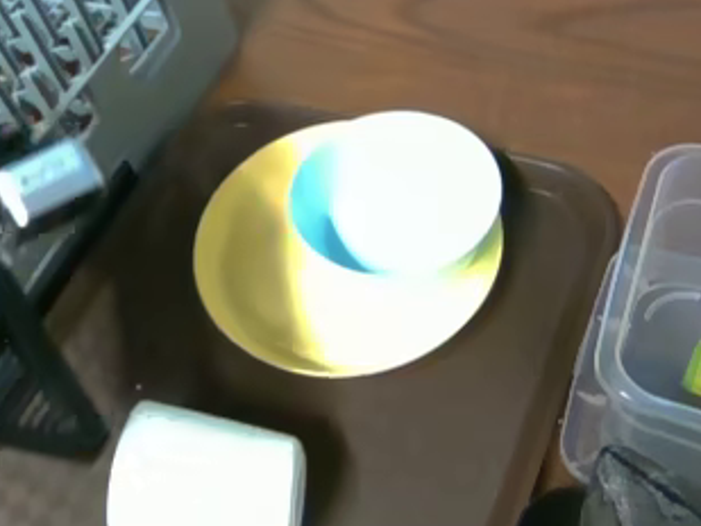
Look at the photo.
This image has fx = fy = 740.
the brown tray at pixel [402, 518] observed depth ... 15 inches
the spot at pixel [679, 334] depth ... 16 inches
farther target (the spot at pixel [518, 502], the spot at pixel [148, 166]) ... the spot at pixel [148, 166]
